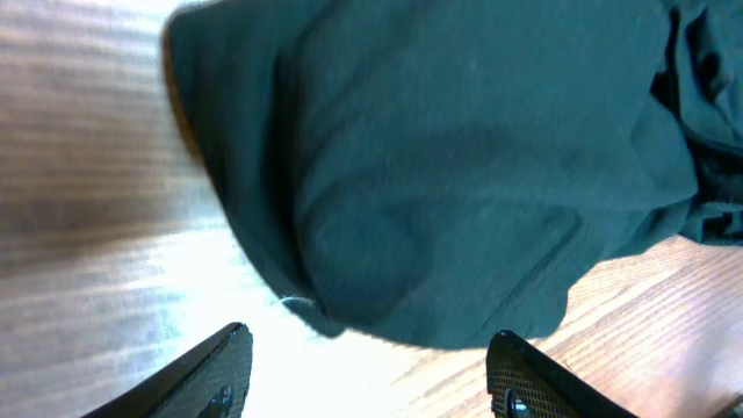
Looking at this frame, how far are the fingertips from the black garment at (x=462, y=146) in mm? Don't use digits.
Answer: Sixty-six millimetres
